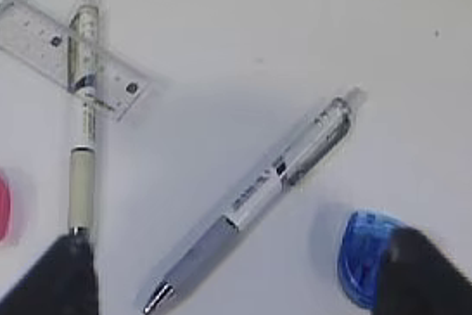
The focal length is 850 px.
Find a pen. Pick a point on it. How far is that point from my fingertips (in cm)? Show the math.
Where the fingertips would meet: pixel (229, 255), depth ≈ 12.1 cm
Pen: pixel (325, 132), depth ≈ 41.4 cm
Ahead = object depth - fingertip depth = 41.4 - 12.1 = 29.3 cm
Right of the fingertips ≈ 4.4 cm
Down from the fingertips ≈ 0.1 cm
Straight-line distance = √(ahead² + right² + down²) = √(29.3² + 4.4² + 0.1²) = 29.6 cm
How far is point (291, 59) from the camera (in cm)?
44.3
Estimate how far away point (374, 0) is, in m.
0.458
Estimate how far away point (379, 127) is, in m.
0.423
